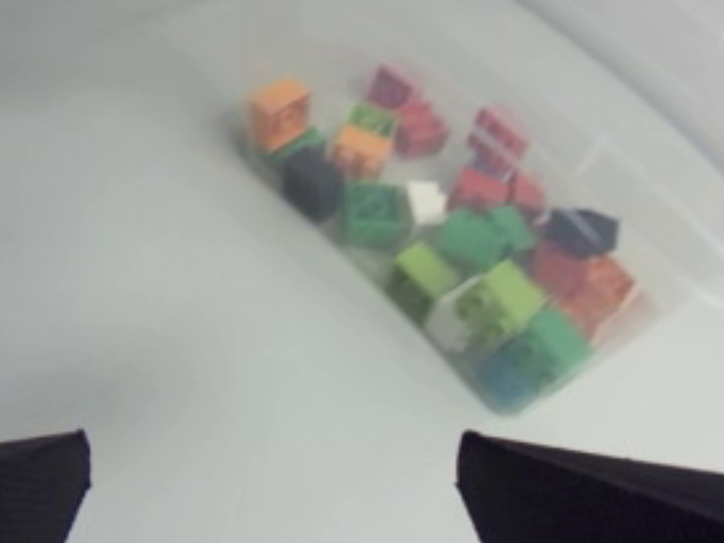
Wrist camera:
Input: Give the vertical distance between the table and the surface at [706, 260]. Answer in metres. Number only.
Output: 0.173
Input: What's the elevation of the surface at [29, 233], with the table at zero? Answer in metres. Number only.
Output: 0.000
